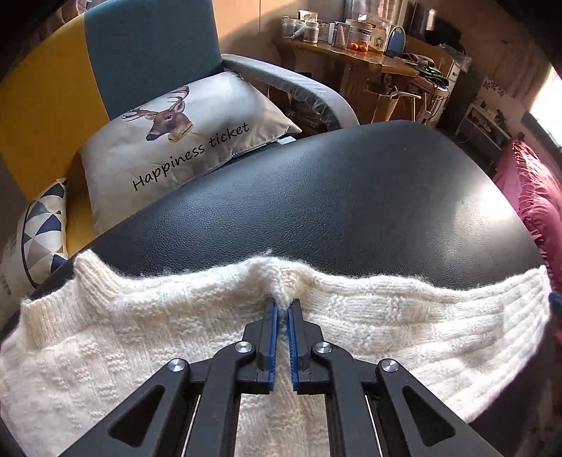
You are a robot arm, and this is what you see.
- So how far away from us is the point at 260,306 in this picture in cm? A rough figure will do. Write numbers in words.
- thirteen centimetres
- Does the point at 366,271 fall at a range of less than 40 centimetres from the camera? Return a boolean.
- true
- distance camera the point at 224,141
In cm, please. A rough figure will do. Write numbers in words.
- forty-one centimetres
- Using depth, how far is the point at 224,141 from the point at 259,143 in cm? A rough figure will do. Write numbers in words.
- eight centimetres
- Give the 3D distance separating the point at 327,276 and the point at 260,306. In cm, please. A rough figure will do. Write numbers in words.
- five centimetres
